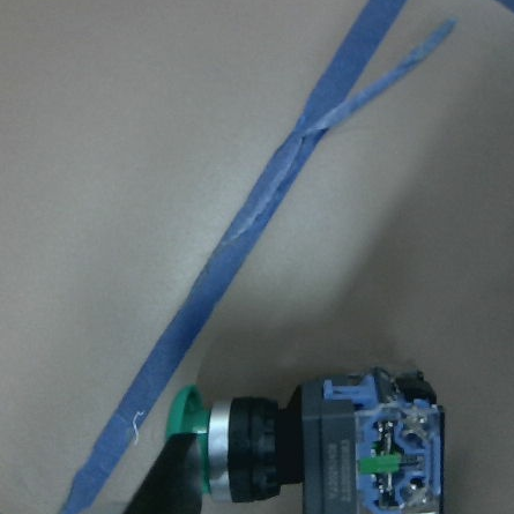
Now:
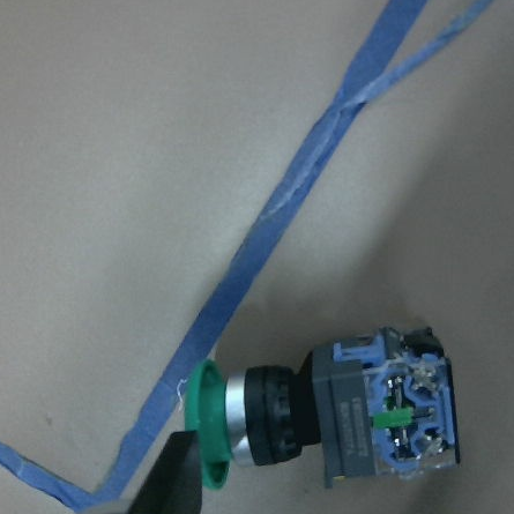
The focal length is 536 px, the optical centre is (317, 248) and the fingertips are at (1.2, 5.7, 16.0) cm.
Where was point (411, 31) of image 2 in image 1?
[372, 60]
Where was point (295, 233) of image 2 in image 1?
[256, 260]
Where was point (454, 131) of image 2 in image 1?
[416, 157]
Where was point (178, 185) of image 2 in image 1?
[137, 210]
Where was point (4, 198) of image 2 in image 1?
out of view
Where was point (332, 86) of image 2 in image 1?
[294, 112]
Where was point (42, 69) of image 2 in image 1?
[1, 91]
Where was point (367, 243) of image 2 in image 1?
[331, 269]
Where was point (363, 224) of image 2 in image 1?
[328, 251]
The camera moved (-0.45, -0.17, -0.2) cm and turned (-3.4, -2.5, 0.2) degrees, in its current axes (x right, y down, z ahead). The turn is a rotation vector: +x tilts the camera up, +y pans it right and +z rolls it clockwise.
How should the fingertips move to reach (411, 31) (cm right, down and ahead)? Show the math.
Same point in image 1: (372, 60)
Lens distortion: small
Corrected for the turn = (372, 60) rotated by (3.4, 2.5, -0.2) degrees = (397, 22)
Shift in x = 397 − 411 = -14 px
Pixels from centre = 397 − 317 = 80 px
Depth = (focal length × move right − pixels from centre × move ahead) / shift = (536 × (-0.45) − 80 × (-0.2)) / (-14) = (-241.2 − (-16)) / (-14) = -225.2 / (-14) = 16.1 cm
Right of the camera = (x − centre x) × depth / focal length = (411 − 317) × 16.1 / 536 = 2.8 cm
Down from the camera = (y − centre y) × depth / focal length = (31 − 248) × 16.1 / 536 = -6.5 cm
Offset = (right, down, depth) − fingertips = (2.8, -6.5, 16.1) − (1.2, 5.7, 16.0) = (1.6, -12.2, 0.1) cm
Between the fingers? no
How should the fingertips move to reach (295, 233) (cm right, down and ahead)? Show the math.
Same point in image 1: (256, 260)
Lens distortion: small
Corrected for the turn = (256, 260) rotated by (3.4, 2.5, -0.2) degrees = (280, 228)
Shift in x = 280 − 295 = -15 px
Pixels from centre = 280 − 317 = -37 px
Depth = (focal length × move right − pixels from centre × move ahead) / shift = (536 × (-0.45) − (-37) × (-0.2)) / (-15) = (-241.2 − 7.4) / (-15) = -248.6 / (-15) = 16.6 cm
Right of the camera = (x − centre x) × depth / focal length = (295 − 317) × 16.6 / 536 = -0.7 cm
Down from the camera = (y − centre y) × depth / focal length = (233 − 248) × 16.6 / 536 = -0.5 cm
Offset = (right, down, depth) − fingertips = (-0.7, -0.5, 16.6) − (1.2, 5.7, 16.0) = (-1.9, -6.2, 0.6) cm
Between the fingers? no
